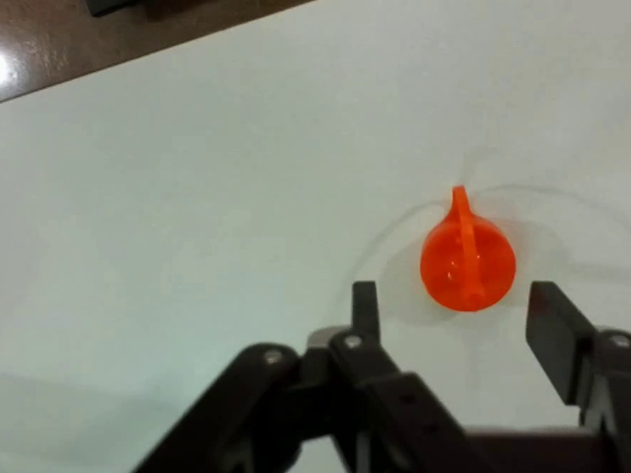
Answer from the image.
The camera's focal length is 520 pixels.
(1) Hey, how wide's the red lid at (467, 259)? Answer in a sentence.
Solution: The span of the red lid at (467, 259) from edge to edge is 4.0 centimeters.
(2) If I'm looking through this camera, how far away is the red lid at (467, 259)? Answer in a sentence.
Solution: The estimated depth of the red lid at (467, 259) from the camera is 20.9 centimeters.
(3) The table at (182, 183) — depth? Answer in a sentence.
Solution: The photo places the table at (182, 183) at a depth of 24.4 centimeters.
